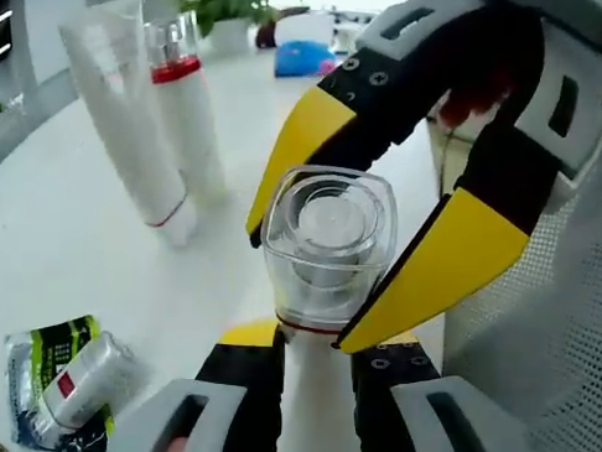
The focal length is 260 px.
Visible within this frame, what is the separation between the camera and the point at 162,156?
15.3 centimetres

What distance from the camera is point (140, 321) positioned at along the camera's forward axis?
154 millimetres

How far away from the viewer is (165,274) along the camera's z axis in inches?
7.16

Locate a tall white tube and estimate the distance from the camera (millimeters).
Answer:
(128, 114), 116 millimeters

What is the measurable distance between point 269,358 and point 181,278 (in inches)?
4.91

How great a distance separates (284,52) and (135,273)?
48.9cm

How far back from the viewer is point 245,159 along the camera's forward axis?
280 millimetres

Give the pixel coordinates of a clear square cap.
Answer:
(328,235)

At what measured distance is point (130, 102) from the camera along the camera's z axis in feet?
0.377

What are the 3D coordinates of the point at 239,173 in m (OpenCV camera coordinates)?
(-0.063, -0.053, 0.262)

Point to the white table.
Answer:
[47, 238]

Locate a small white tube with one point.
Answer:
(91, 380)

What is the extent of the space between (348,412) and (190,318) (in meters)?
0.116

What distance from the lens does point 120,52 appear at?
0.095m

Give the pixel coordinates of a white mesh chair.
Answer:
(580,312)

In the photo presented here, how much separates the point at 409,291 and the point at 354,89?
0.054m

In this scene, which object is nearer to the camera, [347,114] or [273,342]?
[347,114]

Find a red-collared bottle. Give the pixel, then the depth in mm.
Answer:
[183, 114], 162 mm

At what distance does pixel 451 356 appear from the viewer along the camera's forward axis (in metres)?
0.134

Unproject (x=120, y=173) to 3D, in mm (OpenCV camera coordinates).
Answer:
(-114, -31, 135)

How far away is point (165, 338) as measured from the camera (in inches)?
5.82

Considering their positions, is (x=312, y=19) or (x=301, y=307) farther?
(x=312, y=19)

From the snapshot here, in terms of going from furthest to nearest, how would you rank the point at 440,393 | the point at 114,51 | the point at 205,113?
1. the point at 205,113
2. the point at 114,51
3. the point at 440,393
